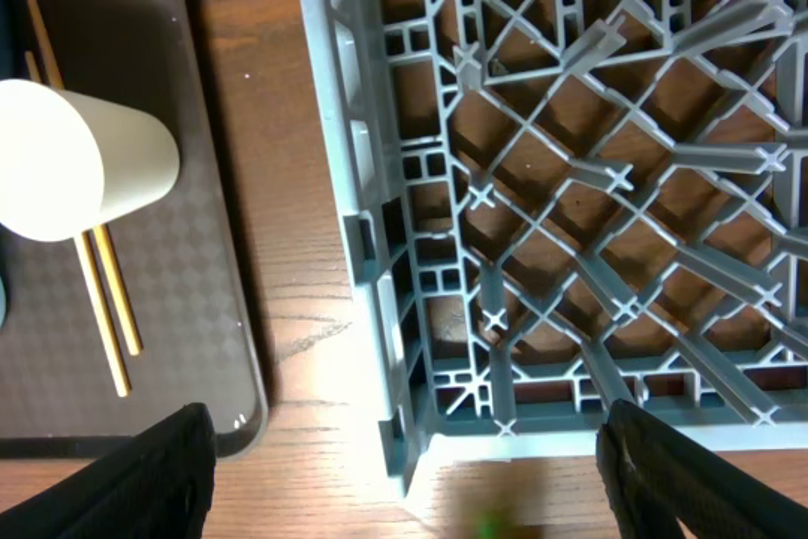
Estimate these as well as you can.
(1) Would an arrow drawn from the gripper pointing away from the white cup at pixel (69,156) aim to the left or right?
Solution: right
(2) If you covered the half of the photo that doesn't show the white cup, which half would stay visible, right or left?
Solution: left
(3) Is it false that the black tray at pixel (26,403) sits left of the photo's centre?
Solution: no
